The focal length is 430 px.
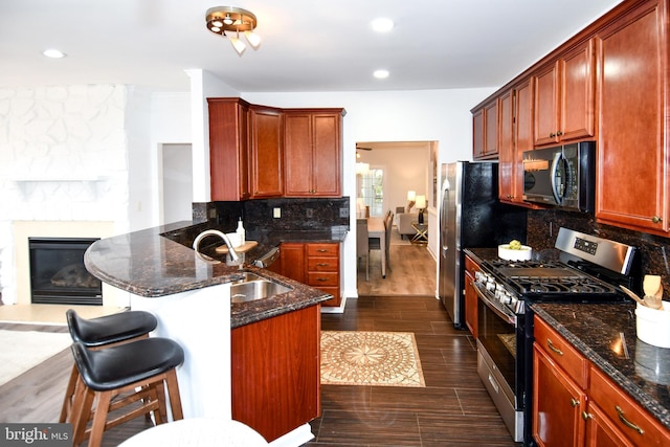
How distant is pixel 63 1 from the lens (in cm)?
247

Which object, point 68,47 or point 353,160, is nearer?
point 68,47

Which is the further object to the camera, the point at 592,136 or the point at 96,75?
the point at 96,75

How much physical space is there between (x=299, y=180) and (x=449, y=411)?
296 cm

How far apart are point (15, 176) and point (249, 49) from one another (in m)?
3.37

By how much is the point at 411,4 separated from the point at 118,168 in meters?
3.65

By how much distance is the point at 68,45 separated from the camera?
327 cm

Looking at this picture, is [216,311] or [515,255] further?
[515,255]

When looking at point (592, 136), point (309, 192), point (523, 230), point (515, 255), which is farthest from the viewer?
point (309, 192)

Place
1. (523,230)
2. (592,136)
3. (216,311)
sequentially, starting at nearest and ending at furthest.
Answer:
(216,311) → (592,136) → (523,230)

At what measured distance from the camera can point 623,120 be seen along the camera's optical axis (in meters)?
1.94

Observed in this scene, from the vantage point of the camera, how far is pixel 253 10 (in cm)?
261

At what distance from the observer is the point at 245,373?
77.4 inches

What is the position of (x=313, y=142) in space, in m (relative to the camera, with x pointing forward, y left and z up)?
(4.79, 0.24, 0.91)

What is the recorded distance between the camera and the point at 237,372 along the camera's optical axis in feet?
6.35

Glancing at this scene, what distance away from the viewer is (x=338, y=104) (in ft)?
16.5

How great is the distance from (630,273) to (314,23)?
2387 millimetres

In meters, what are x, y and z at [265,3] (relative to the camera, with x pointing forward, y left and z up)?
(2.50, 0.41, 1.29)

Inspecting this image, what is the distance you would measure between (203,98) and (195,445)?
346cm

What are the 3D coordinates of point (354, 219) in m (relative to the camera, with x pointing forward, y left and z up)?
(5.15, -0.23, 0.05)

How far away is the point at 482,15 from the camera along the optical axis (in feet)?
8.82

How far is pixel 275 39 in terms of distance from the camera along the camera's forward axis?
3148 millimetres

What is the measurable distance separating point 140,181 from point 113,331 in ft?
11.0
